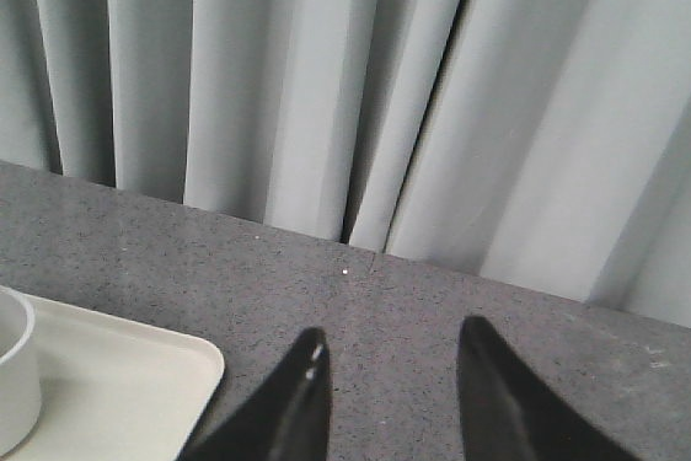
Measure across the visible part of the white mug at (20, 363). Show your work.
Real span ≈ 10.2 cm
Endpoints: (20, 294), (20, 441)
Span in the image = 441 - 294 = 147 px
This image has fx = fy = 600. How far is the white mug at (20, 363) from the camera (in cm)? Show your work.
Depth = focal length × real span / span in the image = 600 × 10.2 / 147 = 41.6 cm
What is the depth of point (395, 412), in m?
0.496
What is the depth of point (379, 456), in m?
0.457
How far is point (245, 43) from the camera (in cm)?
61.5
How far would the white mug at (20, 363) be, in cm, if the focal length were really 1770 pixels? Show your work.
Depth = focal length × real span / span in the image = 1770 × 10.2 / 147 = 122.8 cm
